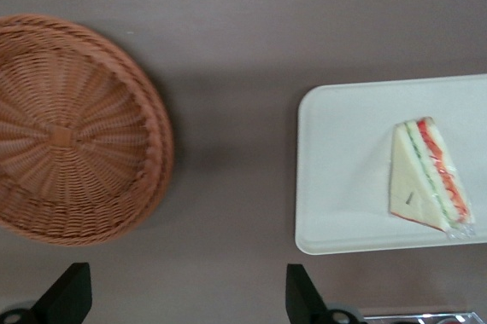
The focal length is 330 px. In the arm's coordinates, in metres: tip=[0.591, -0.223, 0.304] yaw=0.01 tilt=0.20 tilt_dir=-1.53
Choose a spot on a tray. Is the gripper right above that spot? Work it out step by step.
Tray: at (342, 166)
Spot straight below the gripper: (203, 121)
Error right in the picture ≈ 0.196 m
Error up in the picture ≈ -0.070 m
Picture right, in the arm's axes = (cos(yaw), sin(yaw)) = (cos(0.01), sin(0.01)) = (1.000, 0.010)
Picture up, in the arm's axes = (-sin(yaw), cos(yaw)) = (-0.010, 1.000)
Move = error right · picture right + error up · picture up = 0.196 · (1.000, 0.010) + (-0.070) · (-0.010, 1.000) = (0.197, -0.068) m
New position = tip + move = (0.591, -0.223) + (0.197, -0.068) = (0.788, -0.291) m
Distance to move = √(0.197² + (-0.068)²) = 0.208 m
Lined up (within 0.02 m)? 0.208 ≥ 0.02, so no
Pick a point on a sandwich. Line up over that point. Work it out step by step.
Sandwich: at (429, 176)
Spot straight below the gripper: (203, 121)
Error right in the picture ≈ 0.279 m
Error up in the picture ≈ -0.060 m
Picture right, in the arm's axes = (cos(yaw), sin(yaw)) = (cos(0.01), sin(0.01)) = (1.000, 0.010)
Picture up, in the arm's axes = (-sin(yaw), cos(yaw)) = (-0.010, 1.000)
Move = error right · picture right + error up · picture up = 0.279 · (1.000, 0.010) + (-0.060) · (-0.010, 1.000) = (0.280, -0.057) m
New position = tip + move = (0.591, -0.223) + (0.280, -0.057) = (0.871, -0.280) m
Distance to move = √(0.280² + (-0.057)²) = 0.286 m
Lined up before moving (within 0.02 m)? 0.286 ≥ 0.02, so no
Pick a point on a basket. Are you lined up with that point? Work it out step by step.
Basket: at (51, 127)
Spot straight below the gripper: (203, 121)
Error right in the picture ≈ -0.199 m
Error up in the picture ≈ -0.002 m
Picture right, in the arm's axes = (cos(yaw), sin(yaw)) = (cos(0.01), sin(0.01)) = (1.000, 0.010)
Picture up, in the arm's axes = (-sin(yaw), cos(yaw)) = (-0.010, 1.000)
Move = error right · picture right + error up · picture up = -0.199 · (1.000, 0.010) + (-0.002) · (-0.010, 1.000) = (-0.199, -0.004) m
New position = tip + move = (0.591, -0.223) + (-0.199, -0.004) = (0.392, -0.227) m
Distance to move = √((-0.199)² + (-0.004)²) = 0.199 m
Lined up (within 0.02 m)? 0.199 ≥ 0.02, so no
